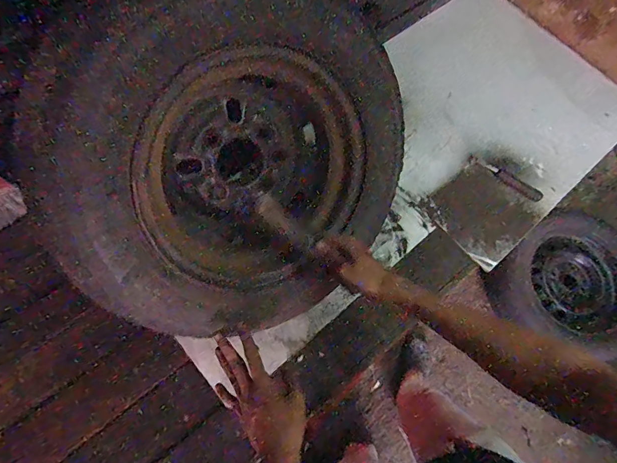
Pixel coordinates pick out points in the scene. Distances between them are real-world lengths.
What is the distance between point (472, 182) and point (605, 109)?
0.380 m

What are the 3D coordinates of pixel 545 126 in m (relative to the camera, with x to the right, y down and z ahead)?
(0.546, -0.242, 0.857)

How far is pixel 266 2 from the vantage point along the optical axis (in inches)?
20.19

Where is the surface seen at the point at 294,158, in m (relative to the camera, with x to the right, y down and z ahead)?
(-0.023, -0.118, 0.618)

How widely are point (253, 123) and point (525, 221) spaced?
0.587 m

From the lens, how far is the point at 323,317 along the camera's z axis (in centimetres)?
70.2

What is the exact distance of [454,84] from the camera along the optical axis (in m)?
0.831

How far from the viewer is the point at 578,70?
845mm

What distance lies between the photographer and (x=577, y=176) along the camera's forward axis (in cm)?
80.7

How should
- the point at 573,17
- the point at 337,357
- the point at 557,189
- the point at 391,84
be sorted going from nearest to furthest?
the point at 391,84
the point at 337,357
the point at 557,189
the point at 573,17

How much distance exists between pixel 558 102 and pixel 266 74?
706 mm

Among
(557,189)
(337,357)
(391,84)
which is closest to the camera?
(391,84)

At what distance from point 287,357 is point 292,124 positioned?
40.1cm

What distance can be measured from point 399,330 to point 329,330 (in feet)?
0.417

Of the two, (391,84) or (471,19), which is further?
(471,19)

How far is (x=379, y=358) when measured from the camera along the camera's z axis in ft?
2.276

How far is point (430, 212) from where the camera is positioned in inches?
30.43

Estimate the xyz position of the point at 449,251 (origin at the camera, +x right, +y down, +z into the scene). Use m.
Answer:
(0.283, 0.041, 0.757)

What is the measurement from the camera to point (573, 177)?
2.654ft

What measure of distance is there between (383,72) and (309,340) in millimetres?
466

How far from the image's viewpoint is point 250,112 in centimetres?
57.3

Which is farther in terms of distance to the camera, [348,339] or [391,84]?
[348,339]
